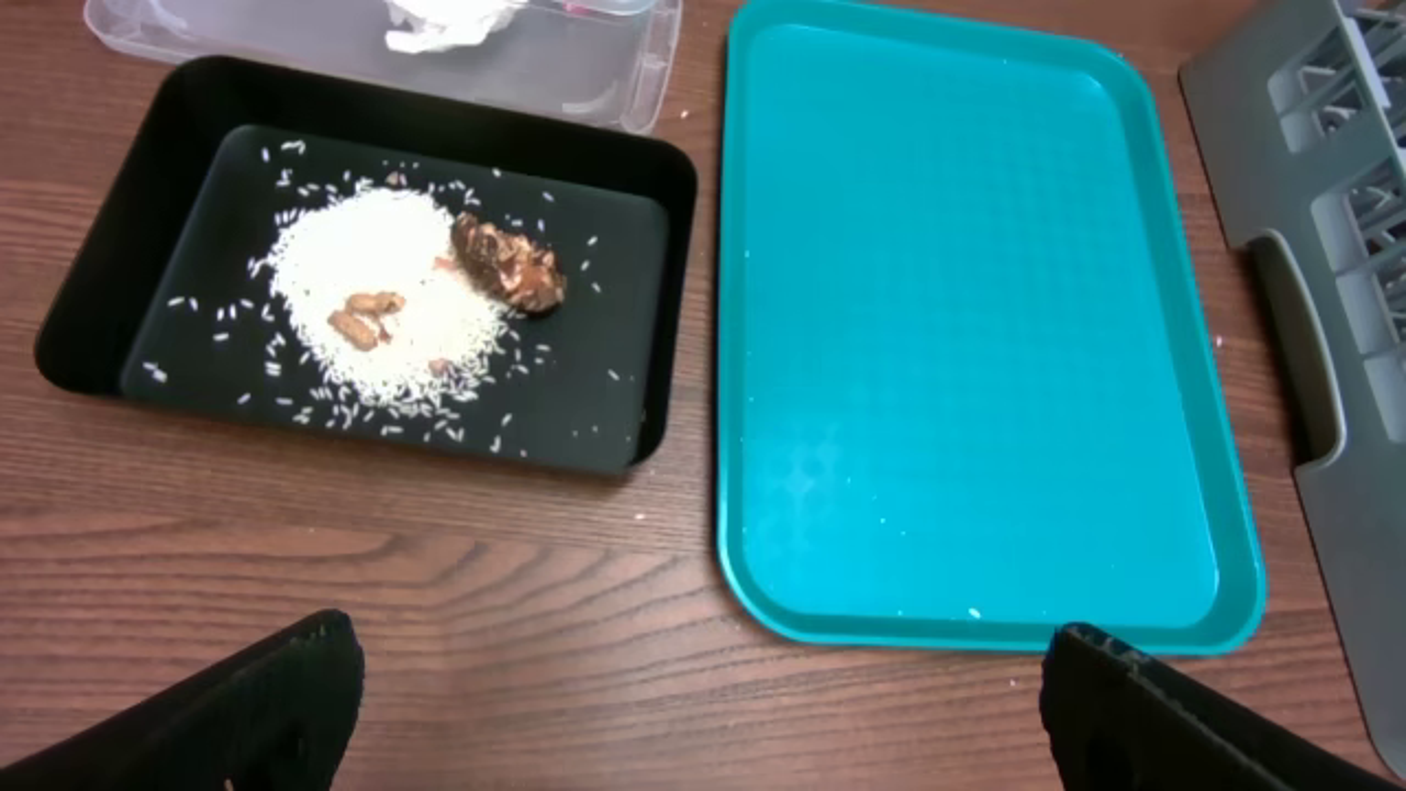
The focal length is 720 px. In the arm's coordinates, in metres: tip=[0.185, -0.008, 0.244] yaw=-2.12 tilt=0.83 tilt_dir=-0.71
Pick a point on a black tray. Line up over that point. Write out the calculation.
Black tray: at (236, 106)
Going straight down, the gripper lands at: (605, 660)
Gap right in the image ≈ -0.212 m
Gap up in the image ≈ 0.272 m
Image right, in the arm's axes = (cos(yaw), sin(yaw)) = (cos(-2.12), sin(-2.12)) = (-0.522, -0.853)
Image up, in the arm's axes = (-sin(yaw), cos(yaw)) = (0.853, -0.522)
Move = gap right × image right + gap up × image up = -0.212 × (-0.522, -0.853) + 0.272 × (0.853, -0.522) = (0.343, 0.039) m
New position = tip + move = (0.185, -0.008) + (0.343, 0.039) = (0.528, 0.031) m
Distance to move = √(0.343² + 0.039²) = 0.345 m
Lined up to begin with (within 0.02 m)? 0.345 ≥ 0.02, so no
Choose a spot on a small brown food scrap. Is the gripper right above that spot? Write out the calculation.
Small brown food scrap: at (510, 264)
Going straight down, the gripper lands at: (605, 660)
Gap right in the image ≈ -0.060 m
Gap up in the image ≈ 0.190 m
Image right, in the arm's axes = (cos(yaw), sin(yaw)) = (cos(-2.12), sin(-2.12)) = (-0.522, -0.853)
Image up, in the arm's axes = (-sin(yaw), cos(yaw)) = (0.853, -0.522)
Move = gap right × image right + gap up × image up = -0.060 × (-0.522, -0.853) + 0.190 × (0.853, -0.522) = (0.193, -0.048) m
New position = tip + move = (0.185, -0.008) + (0.193, -0.048) = (0.378, -0.056) m
Distance to move = √(0.193² + (-0.048)²) = 0.199 m
Lined up (within 0.02 m)? 0.199 ≥ 0.02, so no
